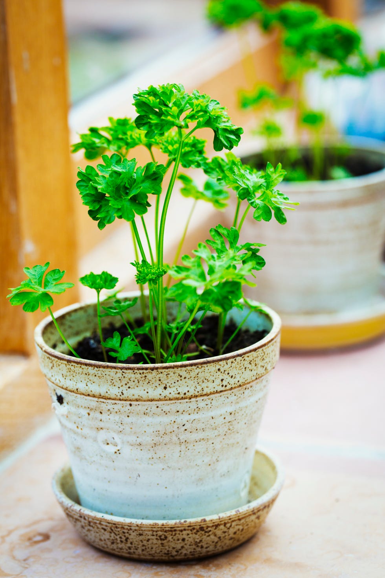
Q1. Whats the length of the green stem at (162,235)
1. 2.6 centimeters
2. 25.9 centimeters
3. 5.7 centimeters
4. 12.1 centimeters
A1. 4. 12.1 centimeters

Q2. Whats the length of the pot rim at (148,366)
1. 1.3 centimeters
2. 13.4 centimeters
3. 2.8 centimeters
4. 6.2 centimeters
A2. 2. 13.4 centimeters

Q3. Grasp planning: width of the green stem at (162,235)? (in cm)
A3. 0.3 centimeters

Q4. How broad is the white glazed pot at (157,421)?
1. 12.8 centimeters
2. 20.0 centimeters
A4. 1. 12.8 centimeters

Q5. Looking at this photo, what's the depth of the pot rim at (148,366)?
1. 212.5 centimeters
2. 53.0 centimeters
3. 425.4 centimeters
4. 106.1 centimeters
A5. 2. 53.0 centimeters

